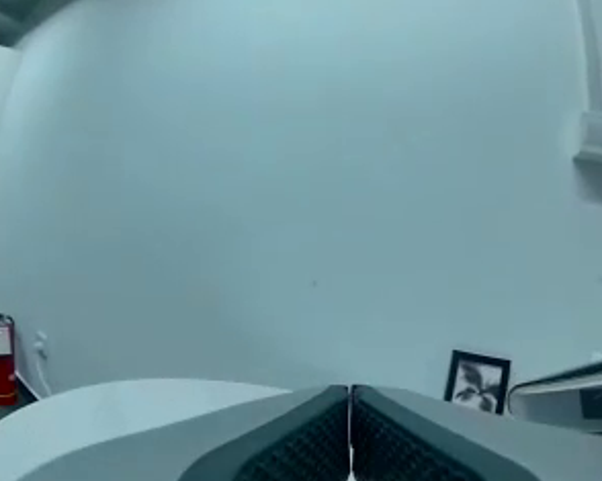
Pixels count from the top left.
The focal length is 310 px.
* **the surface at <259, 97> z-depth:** 75.7 cm
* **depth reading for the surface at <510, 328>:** 49.7 cm
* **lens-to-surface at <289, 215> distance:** 69.9 cm
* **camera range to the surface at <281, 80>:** 73.4 cm
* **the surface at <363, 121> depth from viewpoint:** 64.0 cm
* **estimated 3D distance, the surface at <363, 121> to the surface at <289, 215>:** 26.6 cm
